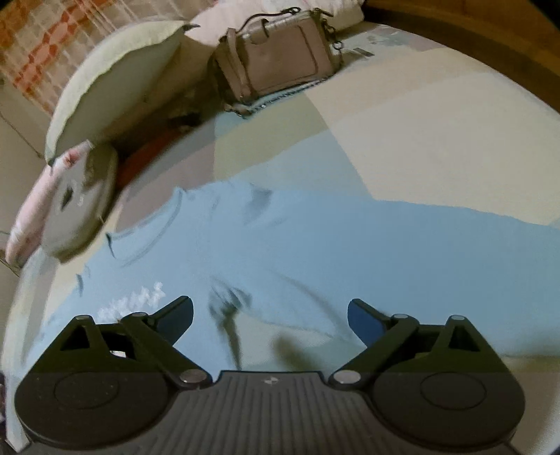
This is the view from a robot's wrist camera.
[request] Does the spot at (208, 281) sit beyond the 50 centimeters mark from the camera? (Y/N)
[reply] N.
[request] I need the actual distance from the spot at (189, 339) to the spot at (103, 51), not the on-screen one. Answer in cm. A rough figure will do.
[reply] 55 centimeters.
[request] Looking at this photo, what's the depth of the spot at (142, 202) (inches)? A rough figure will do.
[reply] 17 inches.
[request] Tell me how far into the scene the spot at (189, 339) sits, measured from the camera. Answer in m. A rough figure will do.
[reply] 0.22 meters.
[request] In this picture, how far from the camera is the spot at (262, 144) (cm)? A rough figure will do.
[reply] 34 centimeters.
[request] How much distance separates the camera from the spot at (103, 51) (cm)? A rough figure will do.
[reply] 34 centimeters.
